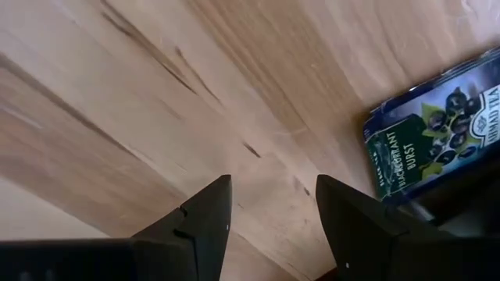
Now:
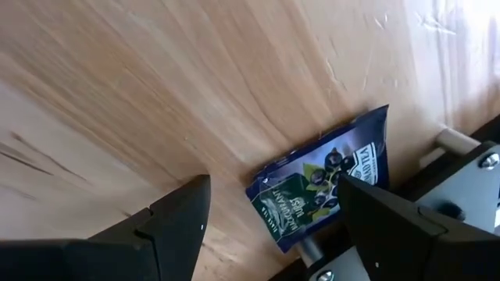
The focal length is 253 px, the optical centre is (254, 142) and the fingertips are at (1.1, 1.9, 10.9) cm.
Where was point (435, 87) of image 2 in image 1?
out of view
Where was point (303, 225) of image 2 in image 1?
[411, 184]
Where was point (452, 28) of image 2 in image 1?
out of view
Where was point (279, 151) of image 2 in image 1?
[397, 88]
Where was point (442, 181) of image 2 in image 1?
out of view
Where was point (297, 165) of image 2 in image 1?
[415, 104]
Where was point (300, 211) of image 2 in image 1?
[412, 161]
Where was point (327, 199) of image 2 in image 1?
[443, 150]
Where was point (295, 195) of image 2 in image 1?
[410, 141]
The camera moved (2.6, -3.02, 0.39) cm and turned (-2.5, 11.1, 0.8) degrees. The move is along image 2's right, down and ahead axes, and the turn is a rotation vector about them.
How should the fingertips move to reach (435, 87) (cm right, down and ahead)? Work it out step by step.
Match in image 1: out of view, so can't triangulate
Depth ≈ 11.8 cm
Right of the camera = (x - centre x) * depth / focal length = (435 - 254) * 11.8 / 253 = 8.4 cm
Down from the camera = (y - centre y) * depth / focal length = (87 - 142) * 11.8 / 253 = -2.6 cm
From the fingertips = (right, down, depth) - fingertips = (8.4, -2.6, 11.8) - (1.1, 1.9, 10.9) = (7.3, -4.5, 0.9) cm
Between the fingers? no
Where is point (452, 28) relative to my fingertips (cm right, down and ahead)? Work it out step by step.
Match in image 1: out of view, so can't triangulate
Depth ≈ 10.4 cm
Right of the camera ≈ 8.3 cm
Down from the camera ≈ -4.7 cm
From the fingertips = (right, down, depth) - fingertips = (8.3, -4.7, 10.4) - (1.1, 1.9, 10.9) = (7.2, -6.6, -0.5) cm
Between the fingers? no
